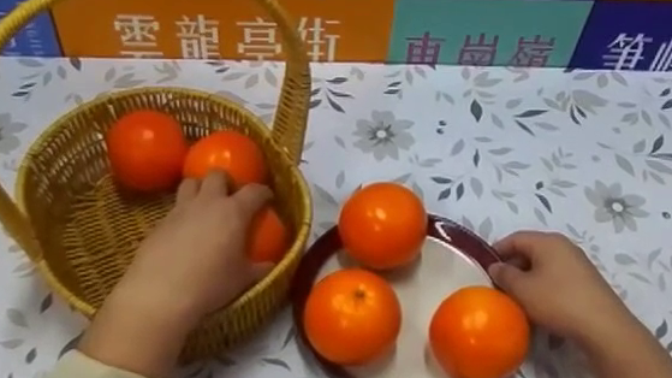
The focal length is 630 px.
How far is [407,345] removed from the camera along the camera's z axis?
0.53m

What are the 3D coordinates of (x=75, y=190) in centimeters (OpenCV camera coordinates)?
(-25.6, 0.2, 61.7)

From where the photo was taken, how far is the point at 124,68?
0.77 metres

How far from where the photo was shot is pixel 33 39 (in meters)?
0.76

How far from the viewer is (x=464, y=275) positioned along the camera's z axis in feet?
1.92

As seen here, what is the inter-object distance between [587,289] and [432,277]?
141mm

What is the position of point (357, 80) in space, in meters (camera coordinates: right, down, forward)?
(0.024, -0.127, 0.781)

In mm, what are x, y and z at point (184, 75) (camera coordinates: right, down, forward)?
(-182, -133, 770)

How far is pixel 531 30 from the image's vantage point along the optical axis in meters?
0.79

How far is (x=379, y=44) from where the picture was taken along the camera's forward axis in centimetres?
78.7

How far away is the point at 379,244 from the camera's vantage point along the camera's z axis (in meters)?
0.55

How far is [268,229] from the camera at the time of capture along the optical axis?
528mm

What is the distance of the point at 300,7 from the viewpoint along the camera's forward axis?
0.75 m

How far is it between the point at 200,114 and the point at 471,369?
13.99 inches

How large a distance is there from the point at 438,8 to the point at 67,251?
0.49 metres

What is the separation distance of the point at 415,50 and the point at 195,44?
264 mm

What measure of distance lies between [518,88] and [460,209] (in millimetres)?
216
